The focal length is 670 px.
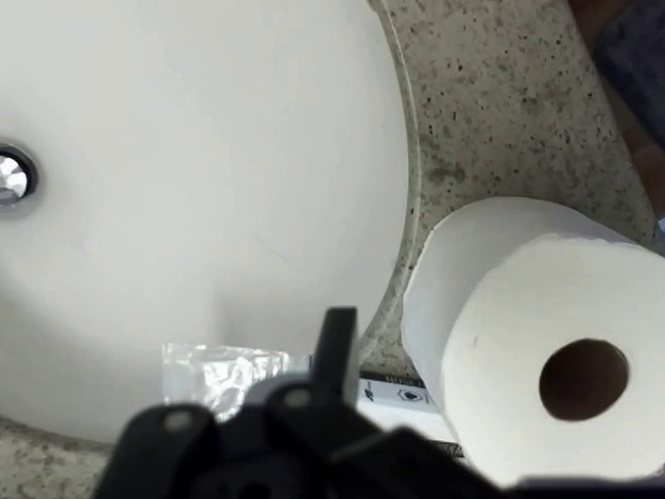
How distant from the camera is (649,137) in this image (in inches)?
49.26

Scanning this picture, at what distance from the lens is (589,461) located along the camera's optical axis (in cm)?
30.5

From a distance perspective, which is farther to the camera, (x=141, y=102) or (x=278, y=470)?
(x=141, y=102)

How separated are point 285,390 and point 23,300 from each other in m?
0.454

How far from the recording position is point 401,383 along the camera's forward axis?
402 mm

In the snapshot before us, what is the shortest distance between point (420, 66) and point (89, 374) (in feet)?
1.022

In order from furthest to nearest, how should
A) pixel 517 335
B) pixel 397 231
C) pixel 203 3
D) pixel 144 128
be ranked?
pixel 144 128 > pixel 203 3 > pixel 397 231 > pixel 517 335

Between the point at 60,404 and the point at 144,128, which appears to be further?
the point at 144,128

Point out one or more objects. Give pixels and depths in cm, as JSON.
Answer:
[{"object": "single matching white tissue roll", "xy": [569, 319], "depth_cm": 28.4}]

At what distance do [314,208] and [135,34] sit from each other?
16.6 centimetres

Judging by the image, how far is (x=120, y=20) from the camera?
0.464 metres

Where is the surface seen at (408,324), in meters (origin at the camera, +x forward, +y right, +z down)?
(0.383, 0.044, 0.043)

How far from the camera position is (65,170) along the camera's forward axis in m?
0.516

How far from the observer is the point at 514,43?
36.7 centimetres

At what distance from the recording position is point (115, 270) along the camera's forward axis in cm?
52.2

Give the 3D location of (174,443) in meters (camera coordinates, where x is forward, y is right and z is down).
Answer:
(0.105, -0.024, 0.030)

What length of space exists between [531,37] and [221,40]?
0.654 ft

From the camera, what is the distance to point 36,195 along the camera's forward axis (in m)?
0.523
